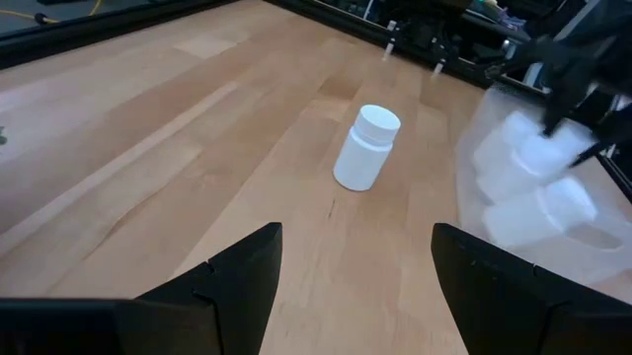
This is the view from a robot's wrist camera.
- How far do you reckon the spot at <549, 258> is from the spot at <224, 277> in inches?
- About 11.4 in.
- Which is closer: the spot at <80, 97>, the spot at <224, 277>?
- The spot at <224, 277> sits closer.
- What is the true 3D distance from the spot at <503, 215> to the spot at <485, 208> in inches?
- About 0.9 in apart.
- What's the distance to the spot at <255, 248> from the camera position in inches?
- Roughly 3.3 in from the viewpoint.
